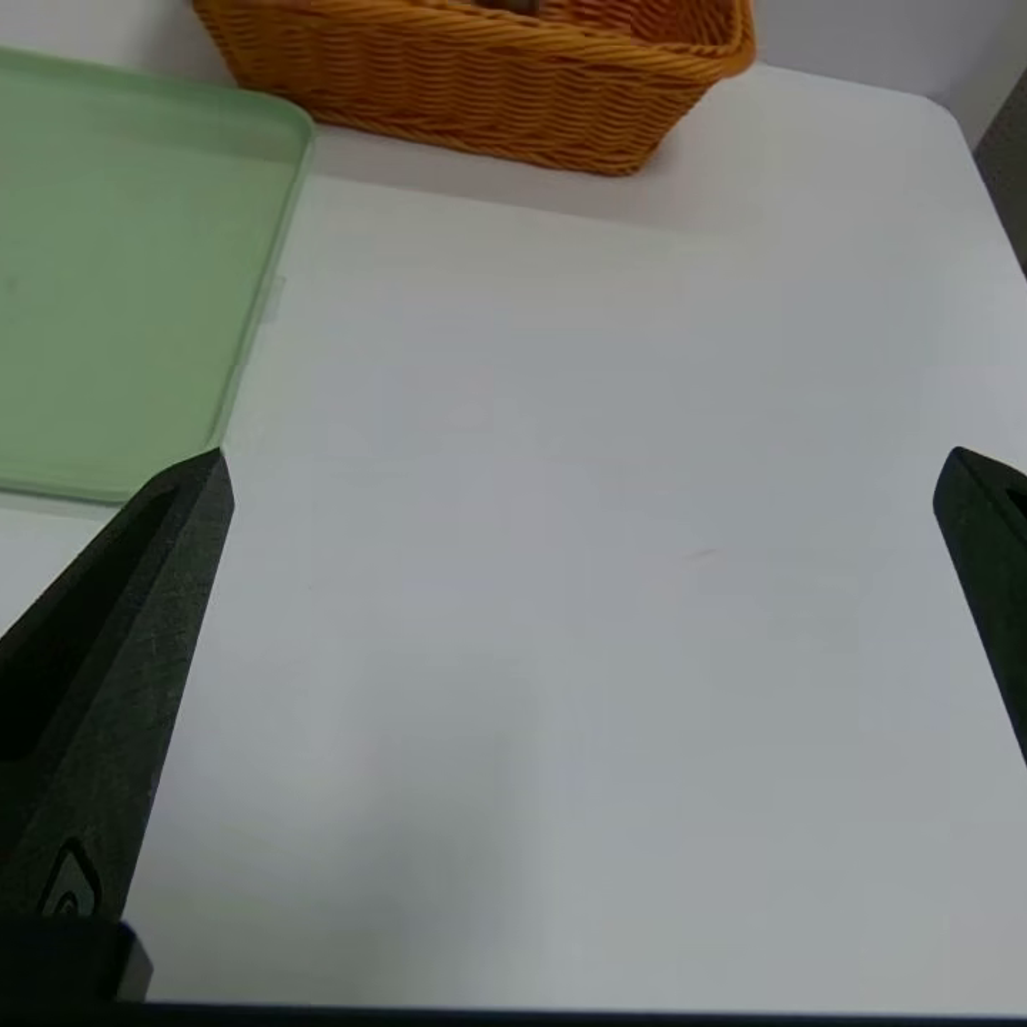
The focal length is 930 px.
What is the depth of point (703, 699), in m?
0.33
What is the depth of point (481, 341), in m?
0.42
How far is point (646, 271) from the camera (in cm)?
46.7
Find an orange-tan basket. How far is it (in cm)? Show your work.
Position in the image: (559, 90)
Endpoints: (246, 87), (708, 87)
Size in pixels = 708 - 246 = 462 px
Real size ~ 23.8 cm
Depth = focal length * real size / size in pixels = 930 * 23.8 / 462 = 47.9 cm
